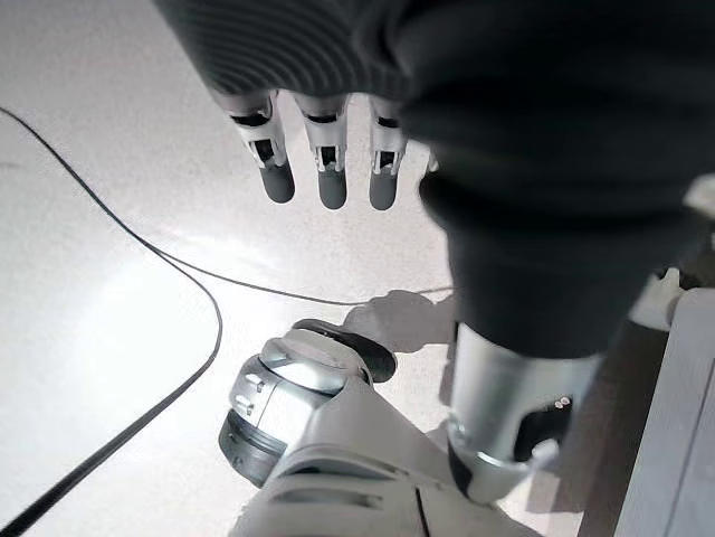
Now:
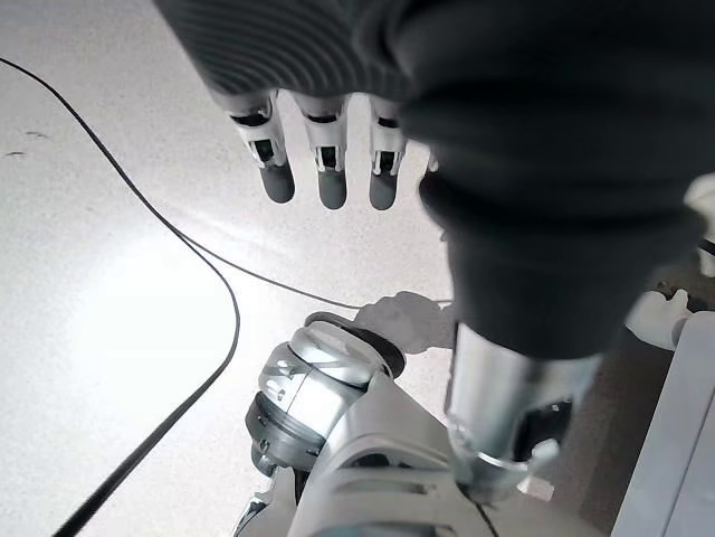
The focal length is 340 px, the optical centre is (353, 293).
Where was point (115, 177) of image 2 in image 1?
[88, 201]
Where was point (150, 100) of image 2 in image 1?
[117, 121]
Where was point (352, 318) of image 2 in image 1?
[341, 321]
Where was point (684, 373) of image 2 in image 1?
[681, 348]
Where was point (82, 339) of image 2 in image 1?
[67, 366]
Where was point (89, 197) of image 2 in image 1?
[64, 223]
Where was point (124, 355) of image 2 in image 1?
[111, 379]
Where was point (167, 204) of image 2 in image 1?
[142, 223]
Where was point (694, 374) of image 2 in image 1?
[691, 349]
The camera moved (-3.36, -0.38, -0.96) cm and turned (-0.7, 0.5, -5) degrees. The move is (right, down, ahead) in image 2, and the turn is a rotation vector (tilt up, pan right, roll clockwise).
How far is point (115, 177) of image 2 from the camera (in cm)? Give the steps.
Match in image 1: (88, 201)
Lens distortion: small
Corrected for the turn = (88, 201) rotated by (0.7, -0.5, 5) degrees = (92, 173)
Disparity in x = 92 - 115 = -23 px
Pixels from centre = 92 - 353 = -261 px
Depth = (focal length * move right - pixels from centre * move ahead) / disparity = (340 * (-3.36) - (-261) * (-0.96)) / (-23) = (-1142.4 - 250.56) / (-23) = -1392.96 / (-23) = 60.6 cm
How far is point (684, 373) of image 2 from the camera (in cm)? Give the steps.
Match in image 1: (681, 348)
Lens distortion: small
Corrected for the turn = (681, 348) rotated by (0.7, -0.5, 5) degrees = (669, 371)
Disparity in x = 669 - 684 = -15 px
Pixels from centre = 669 - 353 = 316 px
Depth = (focal length * move right - pixels from centre * move ahead) / disparity = (340 * (-3.36) - 316 * (-0.96)) / (-15) = (-1142.4 - (-303.36)) / (-15) = -839.04 / (-15) = 55.9 cm
